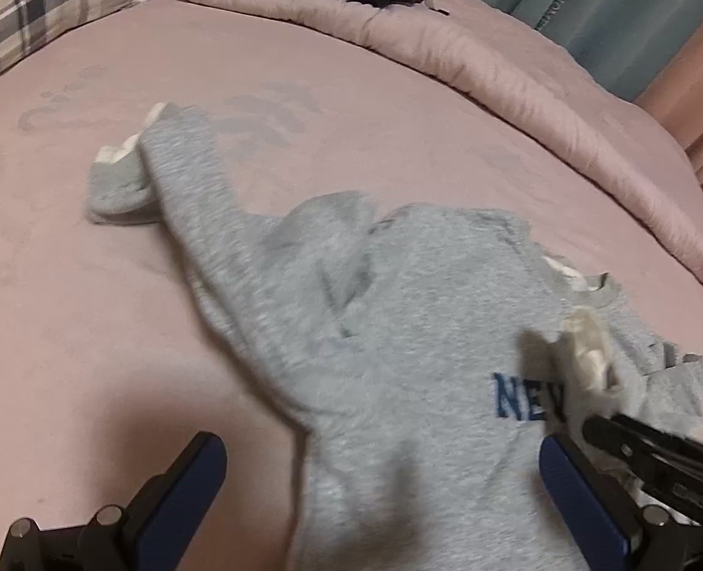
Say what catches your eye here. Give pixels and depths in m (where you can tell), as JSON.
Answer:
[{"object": "grey sweatshirt", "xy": [417, 419], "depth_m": 0.196}, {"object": "plaid pillow", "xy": [19, 9]}, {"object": "rolled pink duvet", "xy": [508, 82], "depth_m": 0.472}, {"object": "pink bed", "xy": [19, 326]}]

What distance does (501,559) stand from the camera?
0.517 ft

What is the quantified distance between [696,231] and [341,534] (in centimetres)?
80.3

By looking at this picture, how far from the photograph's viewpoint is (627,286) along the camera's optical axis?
0.388 meters

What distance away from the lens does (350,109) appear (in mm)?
373

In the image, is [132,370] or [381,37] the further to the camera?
[381,37]

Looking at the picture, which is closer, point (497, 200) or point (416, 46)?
point (497, 200)

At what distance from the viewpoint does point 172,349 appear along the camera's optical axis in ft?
0.595

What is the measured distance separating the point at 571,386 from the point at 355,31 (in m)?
0.539

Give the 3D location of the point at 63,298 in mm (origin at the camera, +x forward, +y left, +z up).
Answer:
(173, 168, -1)

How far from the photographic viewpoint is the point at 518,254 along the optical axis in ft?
1.020

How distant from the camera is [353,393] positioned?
16.5cm

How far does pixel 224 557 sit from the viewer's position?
13.1 centimetres

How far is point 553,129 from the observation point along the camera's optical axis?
0.481m

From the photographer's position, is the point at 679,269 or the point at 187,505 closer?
the point at 187,505

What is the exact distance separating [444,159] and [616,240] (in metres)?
0.294

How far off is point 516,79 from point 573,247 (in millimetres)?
289

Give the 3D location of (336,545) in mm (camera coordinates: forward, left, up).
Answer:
(141, 9, -116)
